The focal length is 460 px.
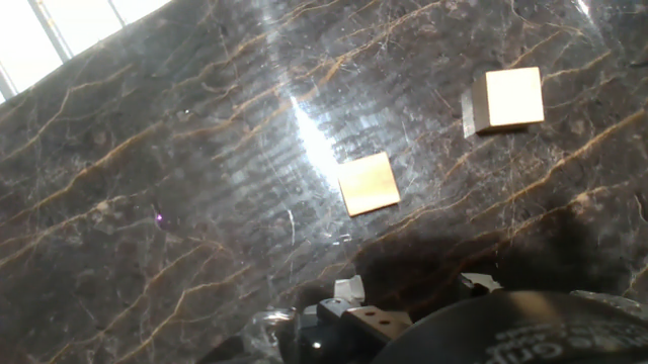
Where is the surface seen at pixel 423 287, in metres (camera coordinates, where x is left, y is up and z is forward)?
(-0.057, -0.063, 0.282)

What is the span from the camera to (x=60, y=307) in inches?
11.35

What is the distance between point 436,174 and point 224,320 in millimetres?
160

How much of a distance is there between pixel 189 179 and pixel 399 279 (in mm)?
145

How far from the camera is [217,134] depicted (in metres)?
0.288

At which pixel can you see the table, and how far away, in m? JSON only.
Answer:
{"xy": [152, 202], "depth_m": 0.289}

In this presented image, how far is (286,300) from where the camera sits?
0.284m

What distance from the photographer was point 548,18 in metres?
0.284

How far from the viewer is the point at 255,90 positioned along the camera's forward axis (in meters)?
0.288

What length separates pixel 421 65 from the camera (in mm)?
286

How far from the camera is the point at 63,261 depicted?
0.949 ft

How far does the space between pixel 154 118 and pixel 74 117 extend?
51mm

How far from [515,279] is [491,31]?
0.503ft

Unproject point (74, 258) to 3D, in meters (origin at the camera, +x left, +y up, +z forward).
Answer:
(0.161, -0.046, 0.289)

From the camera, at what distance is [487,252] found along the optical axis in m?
0.282
